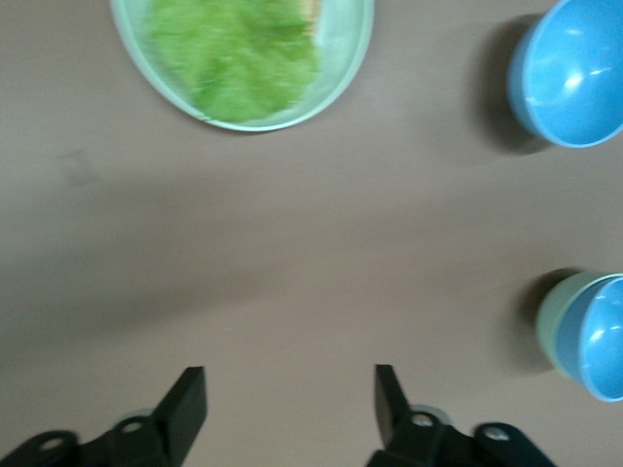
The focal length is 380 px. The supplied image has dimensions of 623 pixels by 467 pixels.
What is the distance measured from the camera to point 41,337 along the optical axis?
35.4 centimetres

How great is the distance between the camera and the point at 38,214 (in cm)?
32.7

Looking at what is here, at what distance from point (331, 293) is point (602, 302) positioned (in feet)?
1.062

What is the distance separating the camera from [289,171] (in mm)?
358

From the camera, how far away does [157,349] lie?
1.243ft

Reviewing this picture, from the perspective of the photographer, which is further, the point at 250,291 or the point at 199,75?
the point at 250,291

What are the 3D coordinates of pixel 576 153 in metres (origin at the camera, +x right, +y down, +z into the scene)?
(0.289, -0.093, 0.412)

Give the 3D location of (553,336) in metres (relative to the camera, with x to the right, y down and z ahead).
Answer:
(0.259, 0.107, 0.406)

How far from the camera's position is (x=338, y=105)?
0.351 meters

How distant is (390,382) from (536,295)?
1.299ft

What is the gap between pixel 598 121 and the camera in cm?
36.5

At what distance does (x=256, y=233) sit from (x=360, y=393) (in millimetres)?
228

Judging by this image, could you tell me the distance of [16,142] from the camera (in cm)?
31.0

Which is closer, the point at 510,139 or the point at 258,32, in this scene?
the point at 258,32

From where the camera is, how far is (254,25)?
11.66 inches

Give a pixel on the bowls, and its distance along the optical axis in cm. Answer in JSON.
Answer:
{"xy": [604, 341], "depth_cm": 45.2}

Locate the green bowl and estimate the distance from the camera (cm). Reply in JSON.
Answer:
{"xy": [554, 319], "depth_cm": 40.6}

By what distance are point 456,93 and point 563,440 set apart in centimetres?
50.0

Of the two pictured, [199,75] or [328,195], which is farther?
[328,195]
